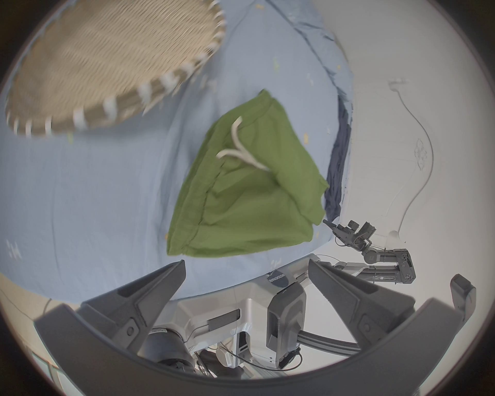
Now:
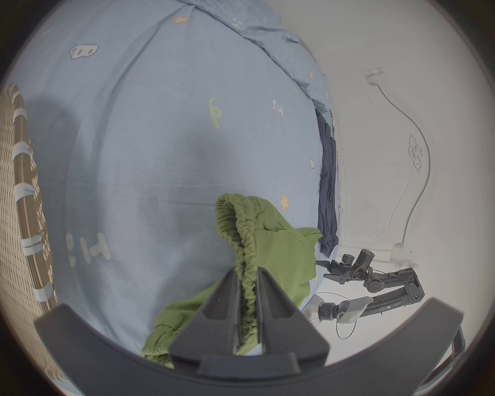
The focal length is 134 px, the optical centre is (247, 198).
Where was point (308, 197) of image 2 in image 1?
[322, 151]
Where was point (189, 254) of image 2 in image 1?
hidden
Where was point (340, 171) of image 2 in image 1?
[352, 157]
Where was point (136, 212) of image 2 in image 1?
[235, 85]
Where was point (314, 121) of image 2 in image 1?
[335, 103]
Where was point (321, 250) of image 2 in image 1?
[325, 207]
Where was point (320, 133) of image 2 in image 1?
[339, 114]
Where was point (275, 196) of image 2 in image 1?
[301, 129]
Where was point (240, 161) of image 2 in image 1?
[285, 95]
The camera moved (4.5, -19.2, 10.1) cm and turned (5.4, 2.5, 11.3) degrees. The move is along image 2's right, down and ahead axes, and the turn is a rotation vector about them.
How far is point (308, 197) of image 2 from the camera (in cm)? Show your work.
Match in image 1: (322, 151)
Lens distortion: too large to triangulate
Depth ≈ 40.1 cm
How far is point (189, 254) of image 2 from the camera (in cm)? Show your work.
Match in image 1: hidden, so can't triangulate
Depth ≈ 15.2 cm
